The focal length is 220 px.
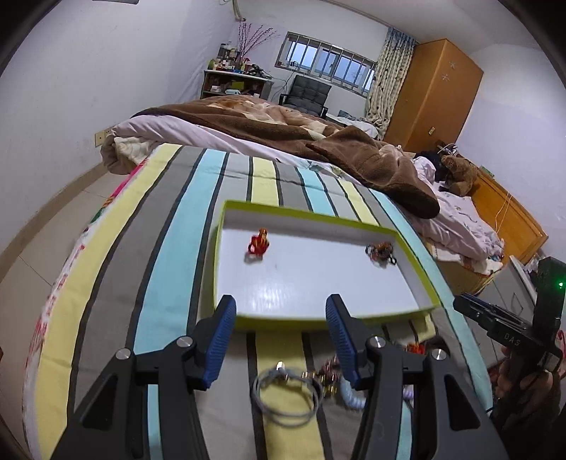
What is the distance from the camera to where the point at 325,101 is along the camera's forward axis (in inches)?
83.00

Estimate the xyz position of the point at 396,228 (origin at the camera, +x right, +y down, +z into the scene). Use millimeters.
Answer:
(251, -32, 419)

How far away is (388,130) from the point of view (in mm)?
2058

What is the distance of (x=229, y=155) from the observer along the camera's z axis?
422mm

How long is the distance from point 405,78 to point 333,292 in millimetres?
2865

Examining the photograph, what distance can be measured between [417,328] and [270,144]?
2.292ft

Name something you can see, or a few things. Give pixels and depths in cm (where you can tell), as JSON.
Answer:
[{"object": "white coiled band", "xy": [350, 393]}, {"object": "wooden wardrobe", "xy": [435, 92], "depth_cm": 128.3}, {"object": "brown blanket", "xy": [318, 138]}, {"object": "grey wire ring", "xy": [287, 395]}]

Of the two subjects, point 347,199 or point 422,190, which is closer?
point 347,199

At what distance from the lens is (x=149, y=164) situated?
32.1 centimetres

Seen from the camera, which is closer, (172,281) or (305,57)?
(172,281)

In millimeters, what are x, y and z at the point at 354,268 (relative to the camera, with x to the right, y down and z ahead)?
(100, 33, 277)

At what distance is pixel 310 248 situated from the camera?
0.918 feet

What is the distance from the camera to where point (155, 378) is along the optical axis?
2.37 inches

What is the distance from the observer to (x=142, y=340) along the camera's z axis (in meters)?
0.138

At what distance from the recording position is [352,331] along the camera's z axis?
8.2 cm

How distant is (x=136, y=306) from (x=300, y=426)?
16.9 centimetres

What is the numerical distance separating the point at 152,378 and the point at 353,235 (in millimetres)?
310

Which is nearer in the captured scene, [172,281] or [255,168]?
[172,281]
